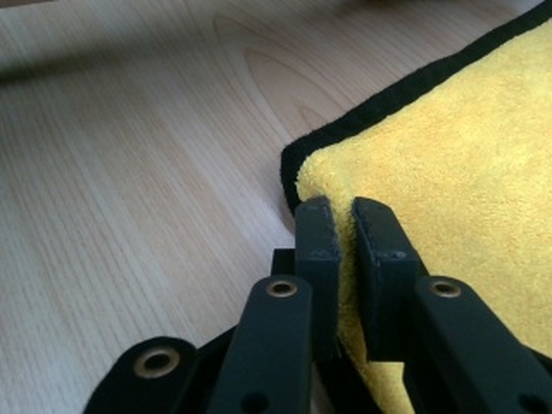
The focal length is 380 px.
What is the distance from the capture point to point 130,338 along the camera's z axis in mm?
124

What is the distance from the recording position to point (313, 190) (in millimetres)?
114

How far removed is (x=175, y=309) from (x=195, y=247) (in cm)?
2.3

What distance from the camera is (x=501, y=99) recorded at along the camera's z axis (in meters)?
0.156

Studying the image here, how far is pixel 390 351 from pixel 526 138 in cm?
11.5

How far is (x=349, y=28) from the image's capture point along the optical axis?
0.647 ft

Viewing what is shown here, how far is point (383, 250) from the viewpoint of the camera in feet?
0.241

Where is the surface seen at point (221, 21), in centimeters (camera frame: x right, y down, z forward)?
(-2.9, -9.9, 20.3)

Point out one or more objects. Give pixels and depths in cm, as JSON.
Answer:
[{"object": "yellow cloth", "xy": [533, 145], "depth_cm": 13.7}]

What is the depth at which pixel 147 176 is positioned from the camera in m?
0.155

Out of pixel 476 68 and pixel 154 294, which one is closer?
pixel 154 294

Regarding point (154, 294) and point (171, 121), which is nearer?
point (154, 294)

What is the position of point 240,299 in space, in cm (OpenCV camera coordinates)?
(-1.1, 3.1, 12.7)

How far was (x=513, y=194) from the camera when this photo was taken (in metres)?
0.119

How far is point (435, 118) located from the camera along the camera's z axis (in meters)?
0.150

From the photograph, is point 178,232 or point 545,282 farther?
point 178,232

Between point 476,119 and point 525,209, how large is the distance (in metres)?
0.051

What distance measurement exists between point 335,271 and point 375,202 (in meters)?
0.029
